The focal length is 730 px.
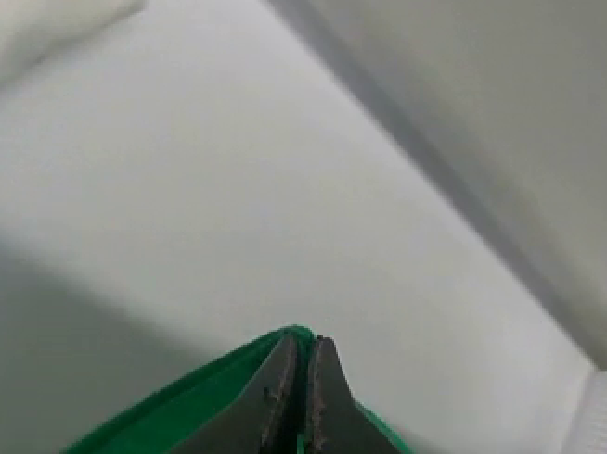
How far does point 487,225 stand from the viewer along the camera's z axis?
666mm

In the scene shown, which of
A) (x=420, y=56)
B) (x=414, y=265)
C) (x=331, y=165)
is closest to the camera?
(x=420, y=56)

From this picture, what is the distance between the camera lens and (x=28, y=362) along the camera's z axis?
394 mm

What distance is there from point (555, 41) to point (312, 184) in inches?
7.59

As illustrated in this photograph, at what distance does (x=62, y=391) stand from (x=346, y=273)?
9.10 inches

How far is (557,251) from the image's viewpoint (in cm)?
66.4

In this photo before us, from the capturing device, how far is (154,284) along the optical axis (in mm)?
444

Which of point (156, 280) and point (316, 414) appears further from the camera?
point (156, 280)

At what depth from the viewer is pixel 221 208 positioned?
475 millimetres

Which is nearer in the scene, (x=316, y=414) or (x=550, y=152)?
(x=316, y=414)

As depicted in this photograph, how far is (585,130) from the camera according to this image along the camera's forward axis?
18.90 inches

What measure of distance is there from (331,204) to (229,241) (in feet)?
0.314

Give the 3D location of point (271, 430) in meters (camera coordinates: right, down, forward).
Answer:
(-0.004, 0.027, 0.095)

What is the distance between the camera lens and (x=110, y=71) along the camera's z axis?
0.419 m

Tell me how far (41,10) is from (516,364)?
22.57 inches

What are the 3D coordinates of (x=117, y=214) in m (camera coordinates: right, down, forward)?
(-0.107, -0.007, 0.426)

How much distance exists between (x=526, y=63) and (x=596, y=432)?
19.86 inches

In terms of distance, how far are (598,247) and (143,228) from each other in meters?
0.398

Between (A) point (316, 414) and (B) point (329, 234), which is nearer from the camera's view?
(A) point (316, 414)

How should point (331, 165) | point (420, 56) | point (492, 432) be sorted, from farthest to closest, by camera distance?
point (492, 432)
point (331, 165)
point (420, 56)

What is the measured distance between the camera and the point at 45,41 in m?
0.346

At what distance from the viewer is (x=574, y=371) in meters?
0.824

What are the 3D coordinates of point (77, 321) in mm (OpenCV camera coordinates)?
(-127, 53, 411)
